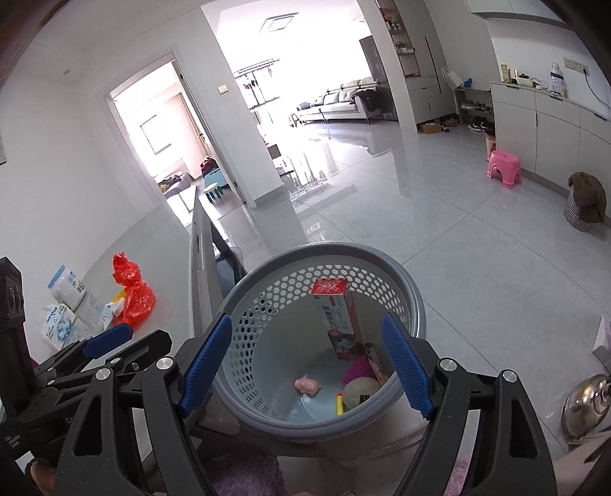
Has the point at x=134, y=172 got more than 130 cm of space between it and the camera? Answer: Yes.
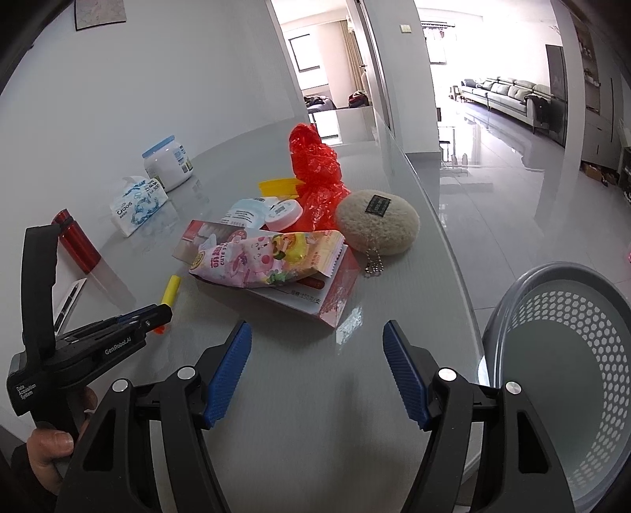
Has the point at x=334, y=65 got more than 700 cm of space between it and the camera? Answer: No.
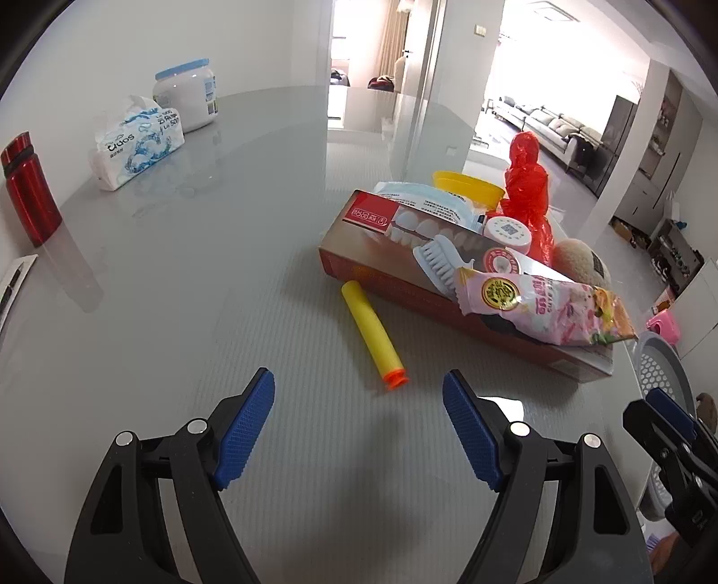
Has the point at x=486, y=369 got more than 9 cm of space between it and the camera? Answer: Yes.
